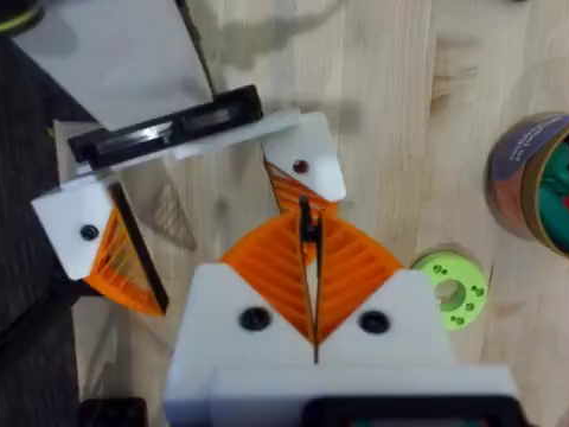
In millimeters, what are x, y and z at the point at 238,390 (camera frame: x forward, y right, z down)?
(96, -10, 39)

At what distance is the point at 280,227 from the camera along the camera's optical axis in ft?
0.600

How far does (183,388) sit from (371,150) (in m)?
0.354

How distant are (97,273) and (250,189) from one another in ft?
0.640

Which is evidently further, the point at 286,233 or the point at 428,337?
the point at 286,233

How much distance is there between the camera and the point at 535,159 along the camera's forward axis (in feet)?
1.178

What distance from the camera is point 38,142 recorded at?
4.164 ft

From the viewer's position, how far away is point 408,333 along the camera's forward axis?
130mm

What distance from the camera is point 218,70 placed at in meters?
0.407

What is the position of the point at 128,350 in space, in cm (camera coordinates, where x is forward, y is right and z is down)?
(47.3, -16.6, 14.6)

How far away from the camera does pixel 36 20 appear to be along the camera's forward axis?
0.443 feet

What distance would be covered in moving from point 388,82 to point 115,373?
0.417m

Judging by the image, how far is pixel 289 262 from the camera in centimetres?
17.1

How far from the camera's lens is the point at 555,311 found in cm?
49.4

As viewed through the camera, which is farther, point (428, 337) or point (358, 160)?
point (358, 160)

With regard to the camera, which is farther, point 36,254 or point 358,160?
point 36,254

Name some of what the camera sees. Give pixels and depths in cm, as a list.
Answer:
- orange-brown bucket [518,178]: 37.9 cm

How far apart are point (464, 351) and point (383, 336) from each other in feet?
1.404
